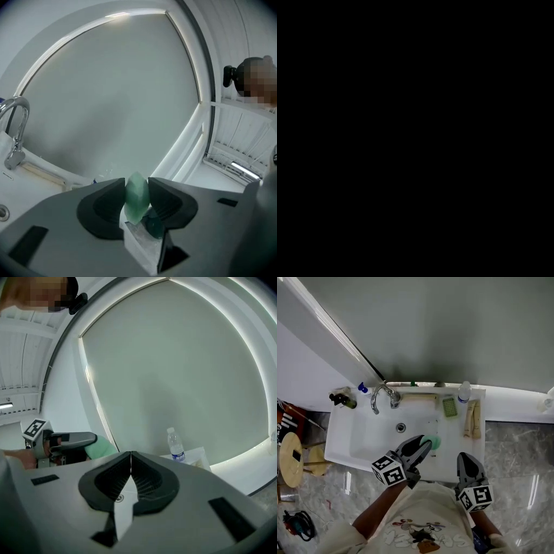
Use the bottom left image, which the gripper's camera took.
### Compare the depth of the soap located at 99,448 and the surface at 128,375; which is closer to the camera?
the soap located at 99,448

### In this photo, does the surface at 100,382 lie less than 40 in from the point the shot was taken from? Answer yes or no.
yes

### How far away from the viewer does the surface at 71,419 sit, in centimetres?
77.9 cm

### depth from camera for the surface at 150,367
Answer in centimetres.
57.3 cm

